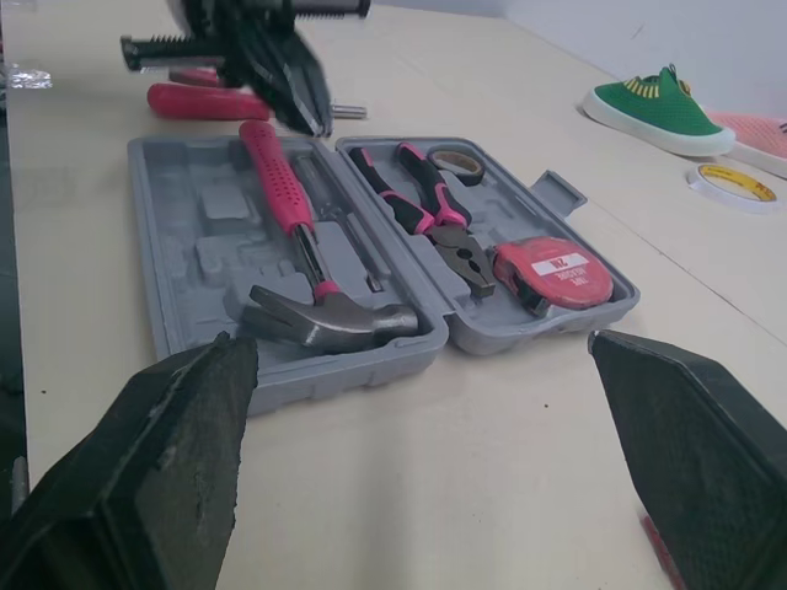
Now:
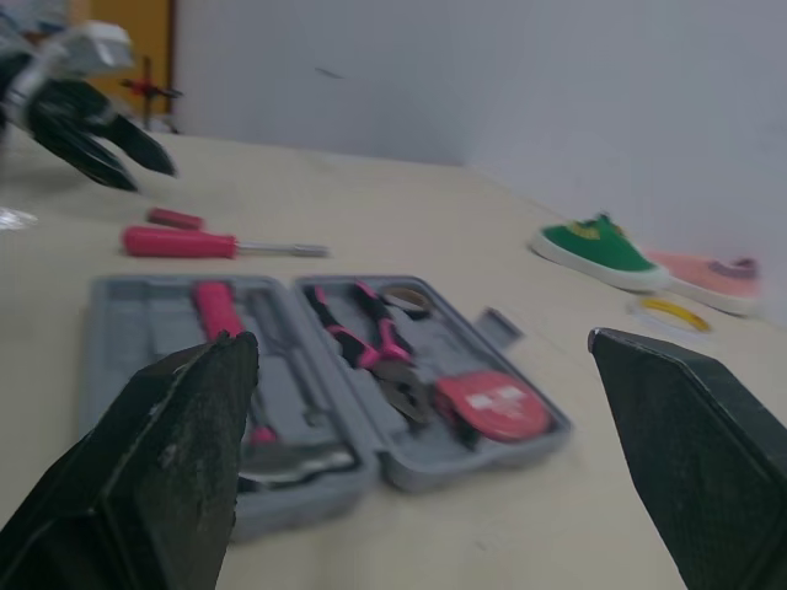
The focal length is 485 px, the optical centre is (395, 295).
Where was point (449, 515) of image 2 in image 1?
[515, 377]
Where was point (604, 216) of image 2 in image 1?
[668, 71]
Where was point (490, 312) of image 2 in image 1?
[548, 176]
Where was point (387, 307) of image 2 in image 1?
[439, 171]
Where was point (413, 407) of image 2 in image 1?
[476, 273]
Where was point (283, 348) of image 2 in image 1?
[335, 213]
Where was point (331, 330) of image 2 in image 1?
[383, 194]
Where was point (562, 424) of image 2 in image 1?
[626, 291]
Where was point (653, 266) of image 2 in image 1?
[717, 129]
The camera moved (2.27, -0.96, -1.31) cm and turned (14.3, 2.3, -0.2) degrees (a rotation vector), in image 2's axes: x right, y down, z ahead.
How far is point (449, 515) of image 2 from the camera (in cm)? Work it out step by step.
Match in image 1: (515, 377)
Lens distortion: small
With the camera's turn undone = (515, 377) rotated by (-14.3, -2.3, 0.2) degrees = (502, 509)
Disparity in x = 502 - 449 = 53 px
Pixels from centre = 502 - 395 = 107 px
Depth = (focal length * move right - pixels from centre * move ahead) / disparity = (485 * 2.27 - 107 * (-1.31)) / 53 = (1100.95 - (-140.17)) / 53 = 1241.12 / 53 = 23.4 cm
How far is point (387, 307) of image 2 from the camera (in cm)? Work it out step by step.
Match in image 1: (439, 171)
Lens distortion: small
With the camera's turn undone = (439, 171) rotated by (-14.3, -2.3, 0.2) degrees = (418, 295)
Disparity in x = 418 - 387 = 31 px
Pixels from centre = 418 - 395 = 23 px
Depth = (focal length * move right - pixels from centre * move ahead) / disparity = (485 * 2.27 - 23 * (-1.31)) / 31 = (1100.95 - (-30.13)) / 31 = 1131.08 / 31 = 36.5 cm
